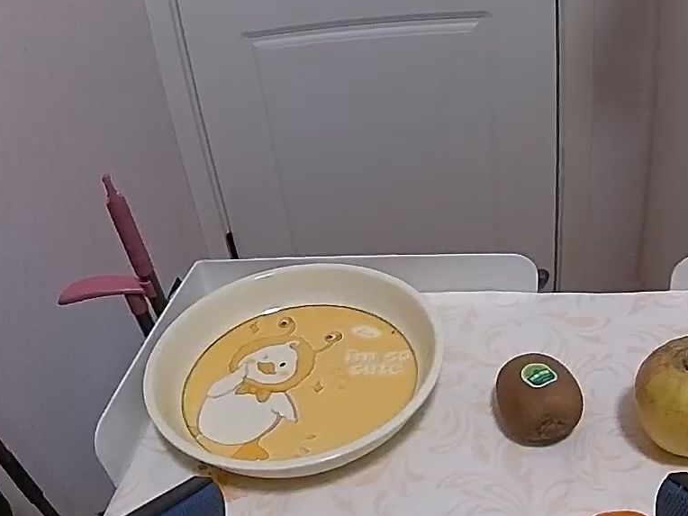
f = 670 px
Query: Is the kiwi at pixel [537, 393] thinner than 30 mm across? Yes or no?
Result: No.
Query: To be centred horizontally in the shot, must the kiwi move to the right or to the left?
Result: Left.
